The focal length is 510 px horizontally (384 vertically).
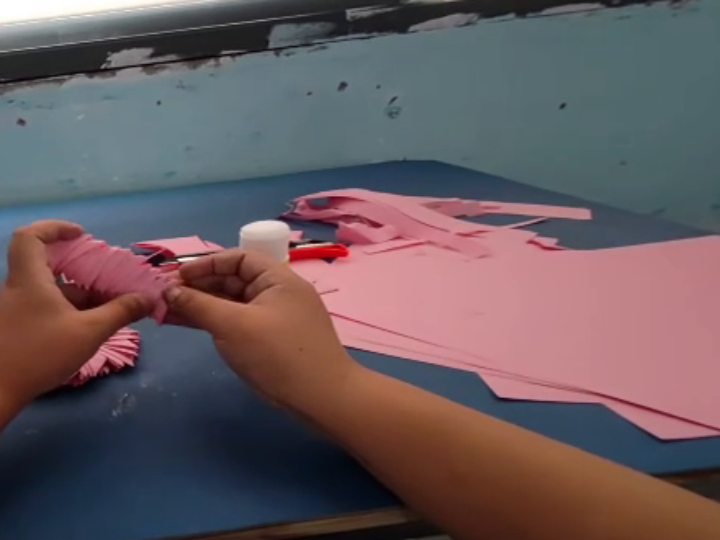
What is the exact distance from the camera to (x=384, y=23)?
77.8 cm

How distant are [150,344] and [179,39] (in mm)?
553

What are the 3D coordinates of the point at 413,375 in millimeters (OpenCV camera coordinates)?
(30, 85, 362)

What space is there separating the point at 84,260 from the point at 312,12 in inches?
24.77

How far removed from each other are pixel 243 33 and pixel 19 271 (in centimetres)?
61.6

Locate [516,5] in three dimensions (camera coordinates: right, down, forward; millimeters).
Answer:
(171, -443, 849)

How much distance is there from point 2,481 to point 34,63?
0.653 m

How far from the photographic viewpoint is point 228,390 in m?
0.309

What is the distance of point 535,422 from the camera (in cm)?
33.5

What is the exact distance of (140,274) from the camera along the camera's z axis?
0.266 metres

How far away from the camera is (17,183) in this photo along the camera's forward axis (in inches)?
25.10

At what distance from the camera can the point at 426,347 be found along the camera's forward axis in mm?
388

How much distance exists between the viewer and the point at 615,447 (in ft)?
1.078

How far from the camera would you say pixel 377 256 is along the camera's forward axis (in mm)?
516

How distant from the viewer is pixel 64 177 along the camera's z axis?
2.175ft

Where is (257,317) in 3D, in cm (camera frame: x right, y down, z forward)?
(-4.2, 2.9, 24.9)
